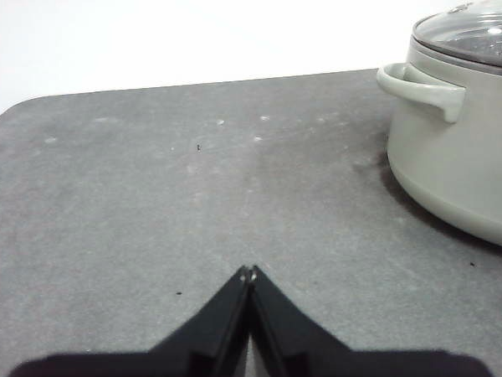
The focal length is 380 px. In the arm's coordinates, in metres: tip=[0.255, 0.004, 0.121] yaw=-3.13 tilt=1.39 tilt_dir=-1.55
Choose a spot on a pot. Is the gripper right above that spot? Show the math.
Pot: pixel (456, 126)
Going straight down, the gripper lands: below the image
Error right in the image ≈ 0.143 m
Error up in the image ≈ 0.154 m
Image right, in the arm's axes = (cos(yaw), sin(yaw)) = (cos(-3.13), sin(-3.13)) = (-1.000, -0.012)
Image up, in the arm's axes = (-sin(yaw), cos(yaw)) = (0.012, -1.000)
Move = error right · image right + error up · image up = 0.143 · (-1.000, -0.012) + 0.154 · (0.012, -1.000) = (-0.141, -0.156) m
Target = tip + move = (0.255, 0.004) + (-0.141, -0.156) = (0.114, -0.152) m
Length of the move = √((-0.141)² + (-0.156)²) = 0.210 m
Lined up (within 0.02 m)? 0.210 ≥ 0.02, so no
